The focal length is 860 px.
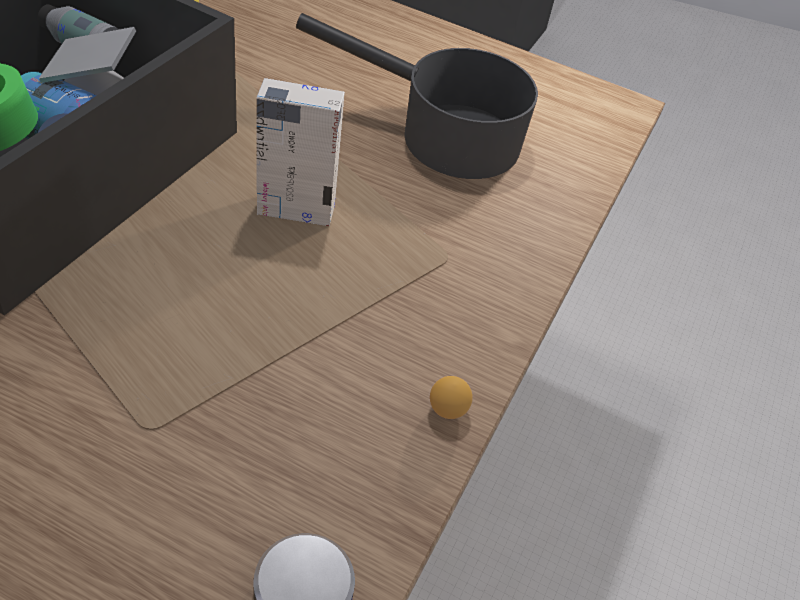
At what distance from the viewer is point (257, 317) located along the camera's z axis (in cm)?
94.3

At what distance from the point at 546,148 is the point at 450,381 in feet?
1.599

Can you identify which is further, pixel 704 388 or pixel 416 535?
pixel 704 388

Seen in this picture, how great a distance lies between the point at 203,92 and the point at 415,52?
0.423 m

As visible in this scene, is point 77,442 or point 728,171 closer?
point 77,442

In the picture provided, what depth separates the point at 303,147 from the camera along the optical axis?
968 millimetres

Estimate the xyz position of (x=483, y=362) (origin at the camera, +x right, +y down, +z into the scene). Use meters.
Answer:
(0.092, 0.069, 0.943)

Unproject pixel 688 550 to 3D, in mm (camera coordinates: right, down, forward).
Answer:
(573, 497, 1702)

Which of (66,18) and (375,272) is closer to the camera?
(375,272)

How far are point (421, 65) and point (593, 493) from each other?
1.004 metres

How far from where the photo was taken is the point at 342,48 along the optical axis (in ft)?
3.764

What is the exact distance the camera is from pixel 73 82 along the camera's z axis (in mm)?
1057

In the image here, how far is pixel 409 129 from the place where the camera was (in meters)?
1.161

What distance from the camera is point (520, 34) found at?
8.723ft

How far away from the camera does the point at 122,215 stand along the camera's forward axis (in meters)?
1.008

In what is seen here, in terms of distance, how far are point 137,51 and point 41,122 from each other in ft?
0.673

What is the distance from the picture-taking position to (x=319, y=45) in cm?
132.3
